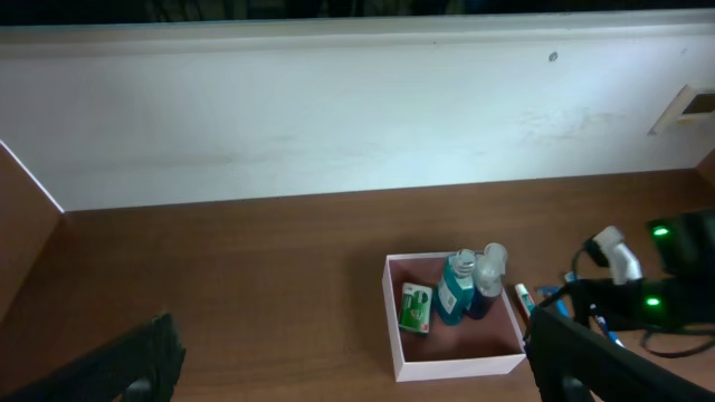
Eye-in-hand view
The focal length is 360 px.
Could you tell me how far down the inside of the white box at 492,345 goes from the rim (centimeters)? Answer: 9.1
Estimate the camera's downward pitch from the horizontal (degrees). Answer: 47
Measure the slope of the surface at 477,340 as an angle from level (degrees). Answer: 1
